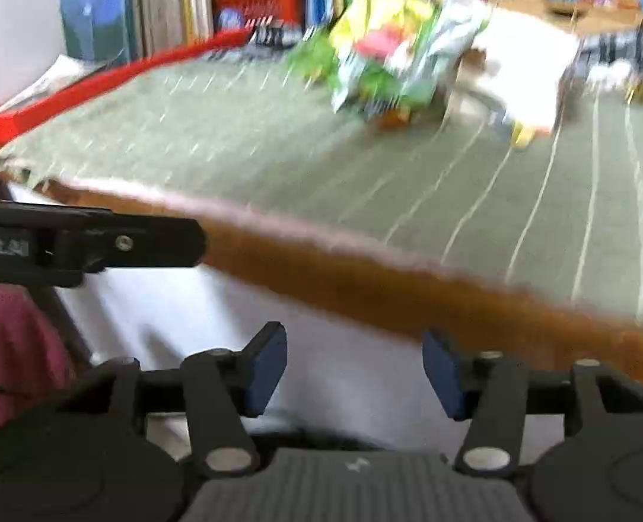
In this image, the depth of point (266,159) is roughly 0.312 m.
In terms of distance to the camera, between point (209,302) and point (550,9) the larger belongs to point (550,9).
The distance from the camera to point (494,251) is 0.188 m.
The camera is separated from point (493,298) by 0.177 m.
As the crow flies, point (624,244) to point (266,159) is 0.239 m.
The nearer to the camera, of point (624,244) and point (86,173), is point (624,244).
